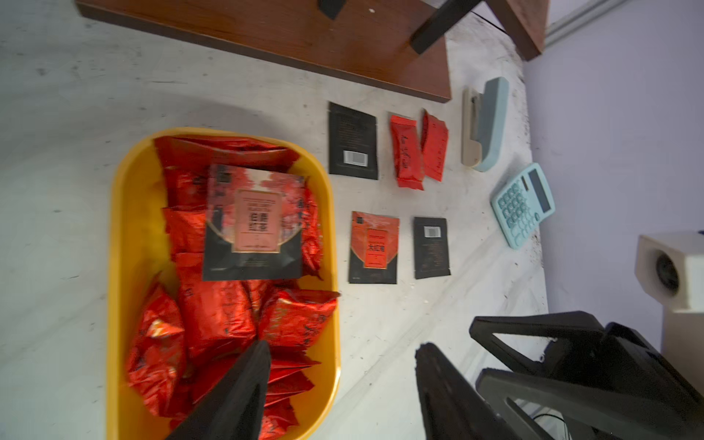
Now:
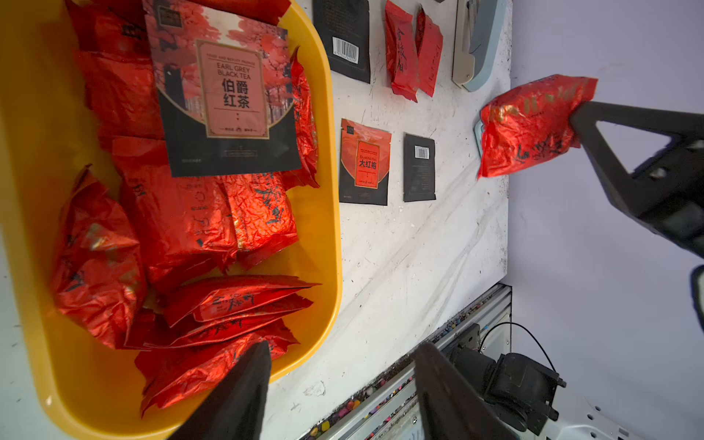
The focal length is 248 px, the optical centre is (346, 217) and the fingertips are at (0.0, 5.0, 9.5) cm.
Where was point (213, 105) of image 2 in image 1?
[241, 230]
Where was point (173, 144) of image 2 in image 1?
[208, 258]
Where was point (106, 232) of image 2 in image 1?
[163, 324]
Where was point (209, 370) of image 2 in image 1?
out of view
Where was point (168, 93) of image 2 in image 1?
[213, 223]
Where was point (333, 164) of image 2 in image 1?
[334, 262]
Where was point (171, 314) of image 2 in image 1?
[199, 389]
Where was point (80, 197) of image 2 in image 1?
[149, 302]
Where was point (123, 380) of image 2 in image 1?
out of view
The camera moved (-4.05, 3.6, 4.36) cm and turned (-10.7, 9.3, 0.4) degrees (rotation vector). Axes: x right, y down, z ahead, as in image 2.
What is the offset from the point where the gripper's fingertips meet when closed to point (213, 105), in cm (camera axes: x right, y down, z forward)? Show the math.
Same point in image 1: (241, 230)
Lens distortion: small, but non-square pixels can throw off triangulation
Depth ≈ 14.7 cm
Right of the camera ≈ -7.9 cm
Down from the camera ≈ -6.2 cm
Offset = (right, down, depth) - fingertips = (-7.9, -6.2, 14.7) - (0.0, 5.0, 9.5) = (-7.9, -11.2, 5.2) cm
Between the fingers? no
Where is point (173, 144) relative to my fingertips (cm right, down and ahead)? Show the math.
Same point in image 1: (208, 258)
Lens distortion: small, but non-square pixels can throw off triangulation
Depth ≈ 13.8 cm
Right of the camera ≈ -9.6 cm
Down from the camera ≈ -3.8 cm
Offset = (right, down, depth) - fingertips = (-9.6, -3.8, 13.8) - (0.0, 5.0, 9.5) = (-9.6, -8.8, 4.3) cm
Between the fingers? no
